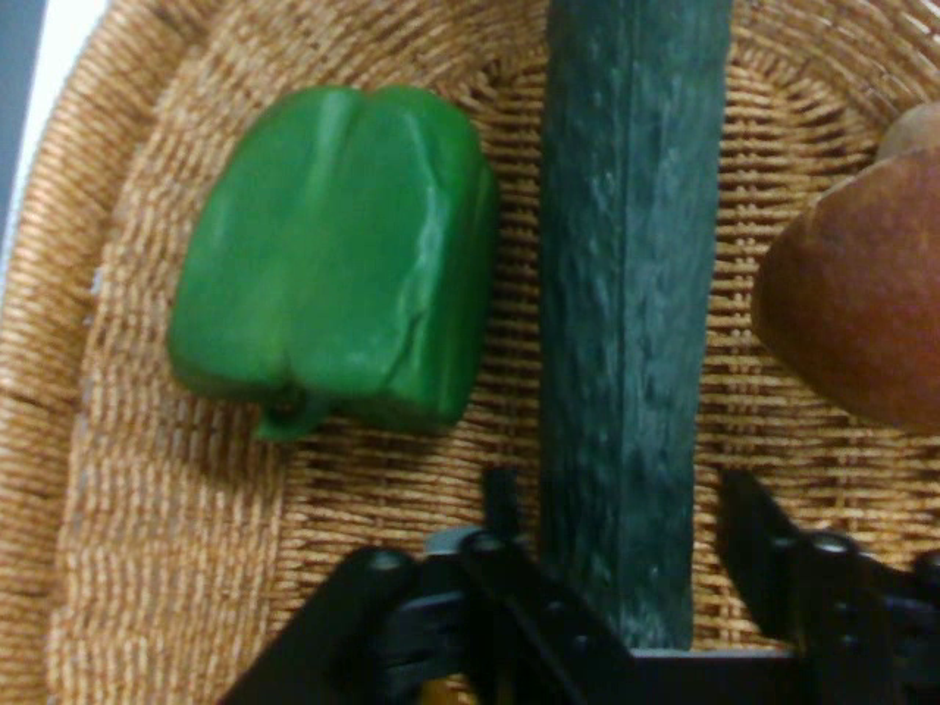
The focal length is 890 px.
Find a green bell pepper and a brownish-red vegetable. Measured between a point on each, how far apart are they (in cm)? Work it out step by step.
Green bell pepper: at (340, 270), depth ≈ 20.5 cm
Brownish-red vegetable: at (867, 294), depth ≈ 17.9 cm
Offset across the image ≈ 11.0 cm
Depth offset = 20.5 − 17.9 = 2.6 cm
Total distance = √(offset across the image² + depth offset²) = √(11.0² + 2.6²) = 11.3 cm
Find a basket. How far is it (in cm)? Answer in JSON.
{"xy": [119, 589], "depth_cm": 23.5}
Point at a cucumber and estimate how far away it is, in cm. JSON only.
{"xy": [630, 294], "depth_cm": 18.1}
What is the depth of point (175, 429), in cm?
24.6
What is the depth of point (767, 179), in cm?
24.0
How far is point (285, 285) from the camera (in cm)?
20.8
